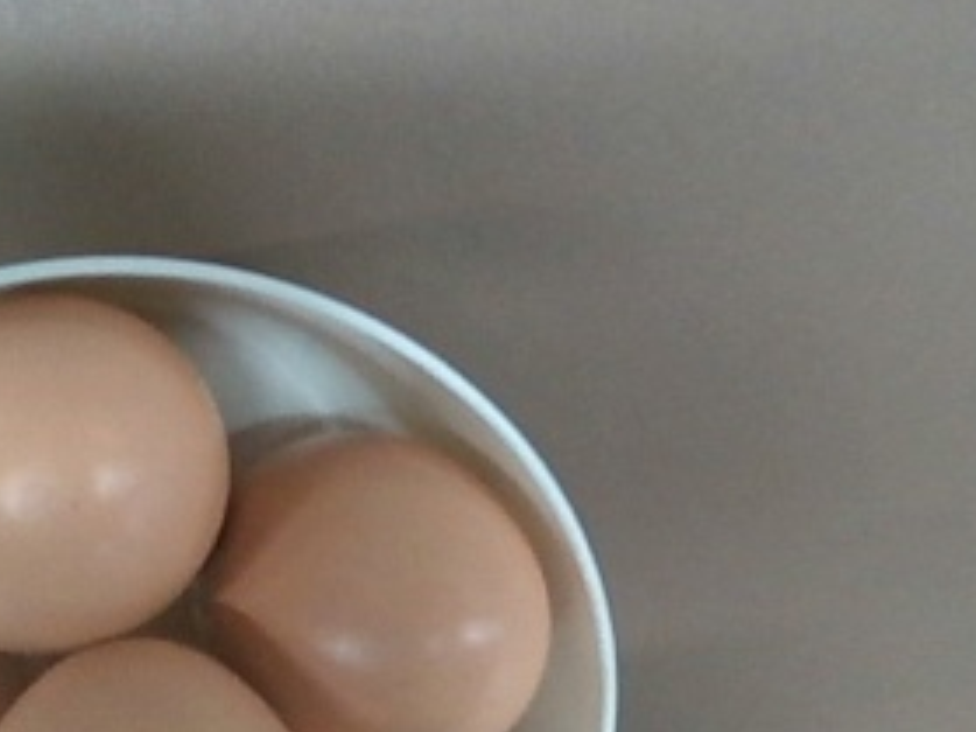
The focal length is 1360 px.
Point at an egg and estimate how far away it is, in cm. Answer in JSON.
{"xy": [36, 446], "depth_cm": 14.2}
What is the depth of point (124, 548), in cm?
14.7
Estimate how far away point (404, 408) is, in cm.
18.2
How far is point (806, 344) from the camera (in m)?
0.208
